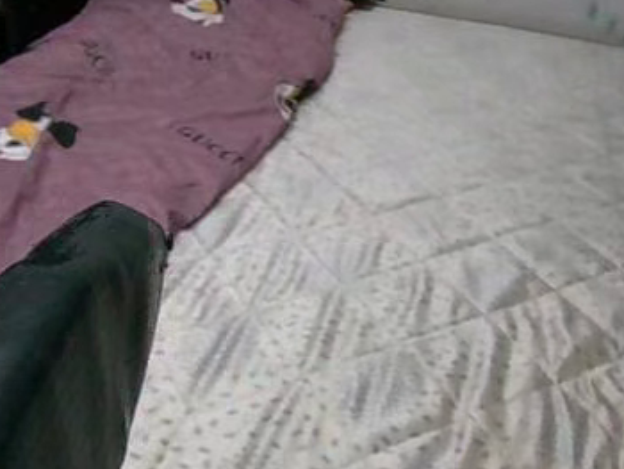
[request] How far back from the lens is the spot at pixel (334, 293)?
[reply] 70.1 centimetres
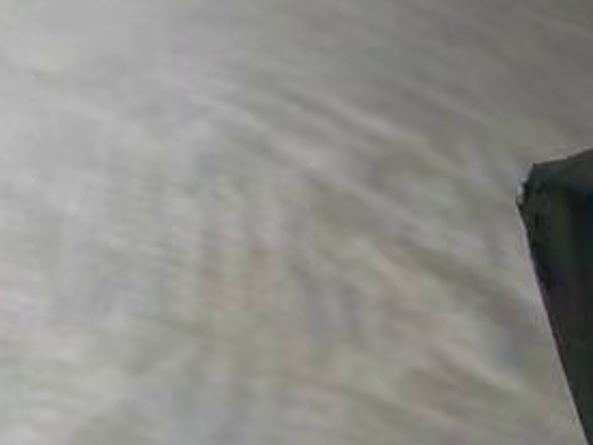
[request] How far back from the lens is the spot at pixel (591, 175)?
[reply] 9.7 centimetres
